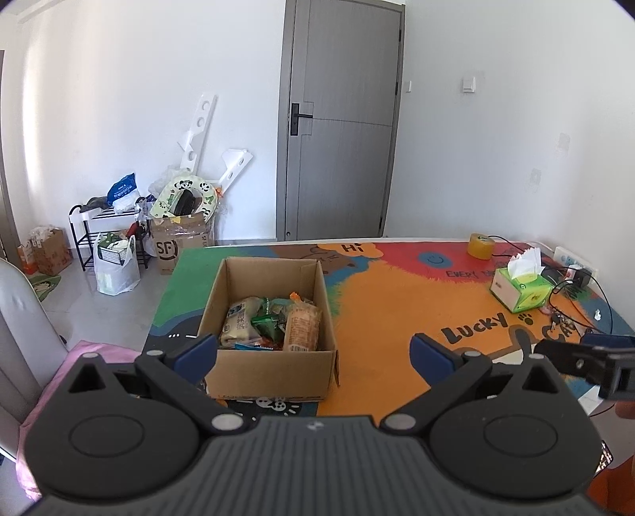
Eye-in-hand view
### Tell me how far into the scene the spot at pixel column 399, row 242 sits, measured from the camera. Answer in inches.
Roughly 31.3 in

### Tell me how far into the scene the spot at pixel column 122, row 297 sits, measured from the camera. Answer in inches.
Roughly 63.1 in

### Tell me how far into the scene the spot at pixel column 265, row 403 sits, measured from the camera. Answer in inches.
Roughly 13.4 in

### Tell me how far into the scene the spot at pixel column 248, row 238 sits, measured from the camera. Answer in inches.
Roughly 85.4 in

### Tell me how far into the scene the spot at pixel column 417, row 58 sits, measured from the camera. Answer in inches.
Roughly 59.3 in

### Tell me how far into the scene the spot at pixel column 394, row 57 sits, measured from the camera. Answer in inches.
Roughly 66.4 in

